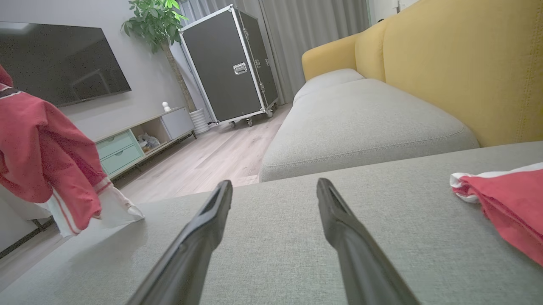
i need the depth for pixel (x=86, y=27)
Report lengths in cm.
205 centimeters
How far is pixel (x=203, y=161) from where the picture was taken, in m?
1.97 meters
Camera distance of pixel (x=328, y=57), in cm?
235 centimeters
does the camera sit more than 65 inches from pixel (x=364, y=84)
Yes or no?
No
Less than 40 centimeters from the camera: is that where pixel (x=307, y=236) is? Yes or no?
Yes
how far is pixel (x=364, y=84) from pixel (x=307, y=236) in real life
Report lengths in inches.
43 inches
